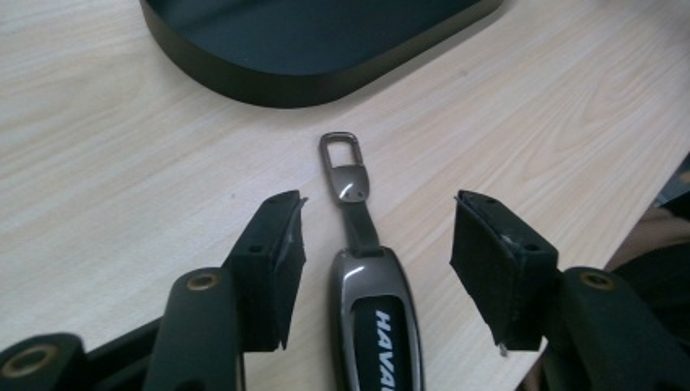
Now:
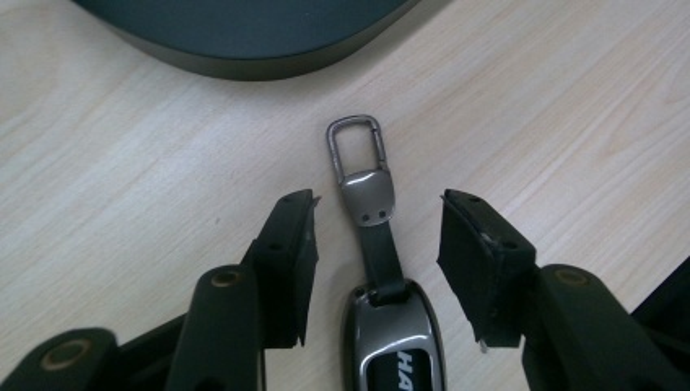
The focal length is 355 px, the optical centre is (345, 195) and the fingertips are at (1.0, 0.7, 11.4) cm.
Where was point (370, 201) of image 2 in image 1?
[351, 185]
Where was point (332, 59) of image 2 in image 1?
[325, 98]
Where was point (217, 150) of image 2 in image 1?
[237, 148]
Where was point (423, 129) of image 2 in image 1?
[389, 149]
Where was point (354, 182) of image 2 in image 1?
[339, 172]
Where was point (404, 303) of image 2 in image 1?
[379, 258]
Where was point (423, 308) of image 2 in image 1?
[396, 267]
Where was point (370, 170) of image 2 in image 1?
[351, 166]
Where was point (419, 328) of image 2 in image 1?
[393, 279]
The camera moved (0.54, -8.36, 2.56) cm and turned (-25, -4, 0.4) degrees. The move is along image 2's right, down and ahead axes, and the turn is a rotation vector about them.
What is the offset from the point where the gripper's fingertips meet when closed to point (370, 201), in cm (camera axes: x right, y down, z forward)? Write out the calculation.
Match in image 1: (351, 185)
Lens distortion: small
With the camera's turn undone = (351, 185) rotated by (25, 4, -0.4) degrees = (378, 17)
Parallax in y = 17 − 201 = -184 px
Pixels from centre = 17 − 195 = -178 px
Depth = (focal length × move down − pixels from centre × move ahead) ÷ parallax = (355 × (-8.36) − (-178) × 2.56) ÷ (-184) = (-2967.8 − (-455.68)) ÷ (-184) = -2512.12 ÷ (-184) = 13.7 cm
Right of the camera = (x − centre x) × depth ÷ focal length = (370 − 345) × 13.7 ÷ 355 = 1.0 cm
Down from the camera = (y − centre y) × depth ÷ focal length = (201 − 195) × 13.7 ÷ 355 = 0.2 cm
Offset = (right, down, depth) − fingertips = (1.0, 0.2, 13.7) − (1.0, 0.7, 11.4) = (0.0, -0.5, 2.3) cm
Between the fingers? no
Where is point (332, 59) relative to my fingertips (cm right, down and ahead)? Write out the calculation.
Match in image 1: (325, 98)
Lens distortion: small
With the camera's turn undone = (325, 98) rotated by (25, 4, -0.4) degrees = (347, -105)
Parallax in y = -105 − 59 = -164 px
Pixels from centre = -105 − 195 = -300 px
Depth = (focal length × move down − pixels from centre × move ahead) ÷ parallax = (355 × (-8.36) − (-300) × 2.56) ÷ (-164) = (-2967.8 − (-768)) ÷ (-164) = -2199.8 ÷ (-164) = 13.4 cm
Right of the camera = (x − centre x) × depth ÷ focal length = (332 − 345) × 13.4 ÷ 355 = -0.5 cm
Down from the camera = (y − centre y) × depth ÷ focal length = (59 − 195) × 13.4 ÷ 355 = -5.1 cm
Offset = (right, down, depth) − fingertips = (-0.5, -5.1, 13.4) − (1.0, 0.7, 11.4) = (-1.5, -5.8, 2.0) cm
Between the fingers? no
